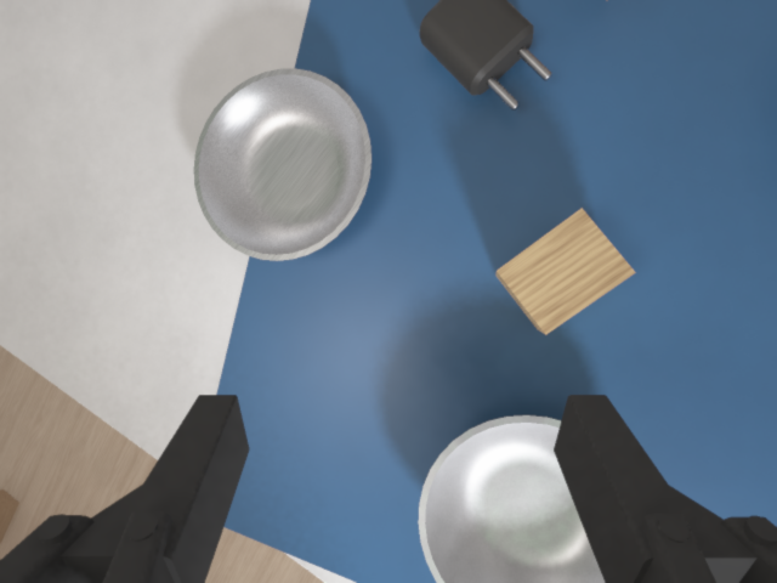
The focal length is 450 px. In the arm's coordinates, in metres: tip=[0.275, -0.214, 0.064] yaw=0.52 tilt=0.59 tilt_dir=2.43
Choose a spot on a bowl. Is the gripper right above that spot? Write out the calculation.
Bowl: at (504, 509)
Going straight down, the gripper lands at: (446, 362)
Gap right in the picture ≈ 0.027 m
Gap up in the picture ≈ -0.069 m
Picture right, in the arm's axes = (cos(yaw), sin(yaw)) = (cos(0.52), sin(0.52)) = (0.868, 0.497)
Picture up, in the arm's axes = (-sin(yaw), cos(yaw)) = (-0.497, 0.868)
Move = gap right × picture right + gap up × picture up = 0.027 × (0.868, 0.497) + (-0.069) × (-0.497, 0.868) = (0.058, -0.046) m
Goal = tip + move = (0.275, -0.214) + (0.058, -0.046) = (0.333, -0.260) m
Length of the move = √(0.058² + (-0.046)²) = 0.074 m
Lined up (within 0.02 m)? 0.074 ≥ 0.02, so no
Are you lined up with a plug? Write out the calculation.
Plug: at (480, 43)
Going straight down, the gripper lands at: (446, 362)
Gap right in the picture ≈ 0.017 m
Gap up in the picture ≈ 0.147 m
Picture right, in the arm's axes = (cos(yaw), sin(yaw)) = (cos(0.52), sin(0.52)) = (0.868, 0.497)
Picture up, in the arm's axes = (-sin(yaw), cos(yaw)) = (-0.497, 0.868)
Move = gap right × picture right + gap up × picture up = 0.017 × (0.868, 0.497) + 0.147 × (-0.497, 0.868) = (-0.058, 0.136) m
Goal = tip + move = (0.275, -0.214) + (-0.058, 0.136) = (0.217, -0.078) m
Length of the move = √((-0.058)² + 0.136²) = 0.148 m
Lined up (within 0.02 m)? 0.148 ≥ 0.02, so no
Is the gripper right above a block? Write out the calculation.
Block: at (563, 272)
Going straight down, the gripper lands at: (446, 362)
Gap right in the picture ≈ 0.051 m
Gap up in the picture ≈ 0.042 m
Picture right, in the arm's axes = (cos(yaw), sin(yaw)) = (cos(0.52), sin(0.52)) = (0.868, 0.497)
Picture up, in the arm's axes = (-sin(yaw), cos(yaw)) = (-0.497, 0.868)
Move = gap right × picture right + gap up × picture up = 0.051 × (0.868, 0.497) + 0.042 × (-0.497, 0.868) = (0.023, 0.062) m
Goal = tip + move = (0.275, -0.214) + (0.023, 0.062) = (0.298, -0.152) m
Length of the move = √(0.023² + 0.062²) = 0.066 m
Lined up (within 0.02 m)? 0.066 ≥ 0.02, so no
